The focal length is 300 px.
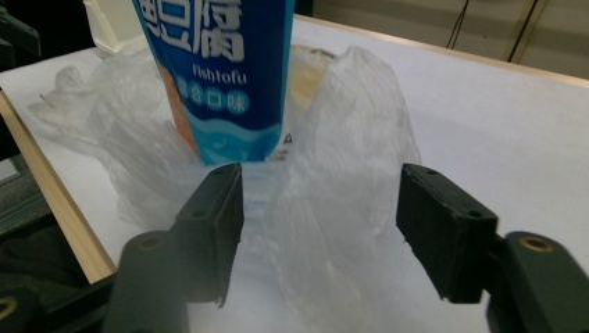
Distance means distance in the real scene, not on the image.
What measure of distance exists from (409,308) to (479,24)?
60.21 inches

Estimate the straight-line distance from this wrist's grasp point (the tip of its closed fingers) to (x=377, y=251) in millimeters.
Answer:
124

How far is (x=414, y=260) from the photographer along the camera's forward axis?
8.28 inches

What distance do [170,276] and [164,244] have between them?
11 millimetres

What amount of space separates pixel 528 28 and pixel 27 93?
164.4cm

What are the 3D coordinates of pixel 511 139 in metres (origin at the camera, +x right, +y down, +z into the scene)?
(0.219, -0.027, 0.302)

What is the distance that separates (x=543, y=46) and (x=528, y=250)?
1.620 meters

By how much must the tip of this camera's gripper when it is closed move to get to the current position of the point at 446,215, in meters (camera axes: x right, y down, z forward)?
(0.028, 0.005, -0.040)

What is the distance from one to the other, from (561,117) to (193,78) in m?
0.378

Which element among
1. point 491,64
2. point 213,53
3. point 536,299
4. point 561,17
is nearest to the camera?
point 536,299

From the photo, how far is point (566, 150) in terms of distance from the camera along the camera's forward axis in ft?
0.934

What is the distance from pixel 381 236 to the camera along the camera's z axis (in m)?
0.224

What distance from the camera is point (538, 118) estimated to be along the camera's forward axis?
32.5cm

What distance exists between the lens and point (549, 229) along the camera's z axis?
0.222 meters

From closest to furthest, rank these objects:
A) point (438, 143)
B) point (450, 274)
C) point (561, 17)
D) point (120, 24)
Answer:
point (450, 274)
point (438, 143)
point (120, 24)
point (561, 17)

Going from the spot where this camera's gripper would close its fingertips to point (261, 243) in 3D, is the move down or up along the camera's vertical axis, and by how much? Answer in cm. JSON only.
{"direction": "down", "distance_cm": 5.1}

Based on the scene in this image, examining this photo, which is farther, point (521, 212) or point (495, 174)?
point (495, 174)

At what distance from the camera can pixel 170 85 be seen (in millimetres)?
221

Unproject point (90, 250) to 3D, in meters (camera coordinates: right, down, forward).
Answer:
(-0.163, 0.068, 0.241)

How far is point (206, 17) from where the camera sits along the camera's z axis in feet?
0.526

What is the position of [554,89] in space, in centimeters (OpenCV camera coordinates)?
(32.1, -9.4, 36.9)

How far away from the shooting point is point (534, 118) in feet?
1.069

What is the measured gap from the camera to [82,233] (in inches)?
10.00

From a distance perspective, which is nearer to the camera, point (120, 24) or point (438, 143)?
point (438, 143)

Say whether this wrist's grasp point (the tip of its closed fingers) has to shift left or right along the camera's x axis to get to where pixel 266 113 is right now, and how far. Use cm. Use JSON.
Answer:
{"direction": "left", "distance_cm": 2.6}

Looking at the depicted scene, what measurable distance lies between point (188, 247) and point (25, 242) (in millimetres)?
438

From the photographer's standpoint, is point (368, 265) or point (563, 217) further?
point (563, 217)
